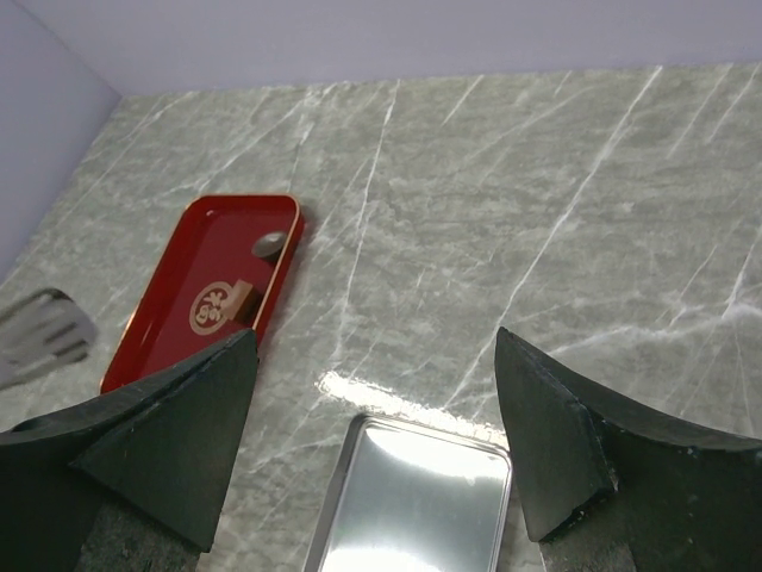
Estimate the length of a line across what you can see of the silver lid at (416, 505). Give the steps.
Actual span ≈ 12.3 cm
Edges: (327, 491), (505, 520)
Span in the image = √((505 − 327)² + (520 − 491)²) = 180 px
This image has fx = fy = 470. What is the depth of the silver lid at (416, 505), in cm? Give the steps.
Depth = focal length × actual span ÷ span in the image = 470 × 12.3 ÷ 180 = 32.1 cm
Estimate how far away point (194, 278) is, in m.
0.489
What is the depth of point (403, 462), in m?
0.318
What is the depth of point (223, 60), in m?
0.589
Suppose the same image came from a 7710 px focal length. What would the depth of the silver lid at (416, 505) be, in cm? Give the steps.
Depth = focal length × actual span ÷ span in the image = 7710 × 12.3 ÷ 180 = 526.9 cm
